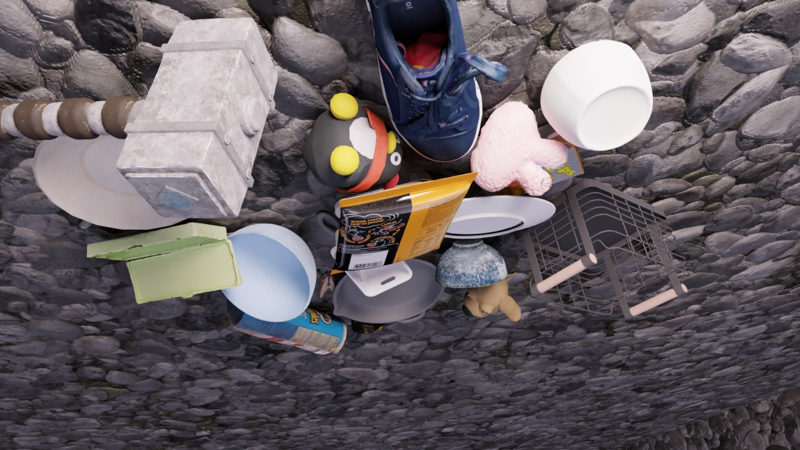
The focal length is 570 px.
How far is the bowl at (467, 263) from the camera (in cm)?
90.3
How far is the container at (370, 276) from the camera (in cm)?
84.5
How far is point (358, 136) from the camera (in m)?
0.594
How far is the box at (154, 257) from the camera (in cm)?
78.5
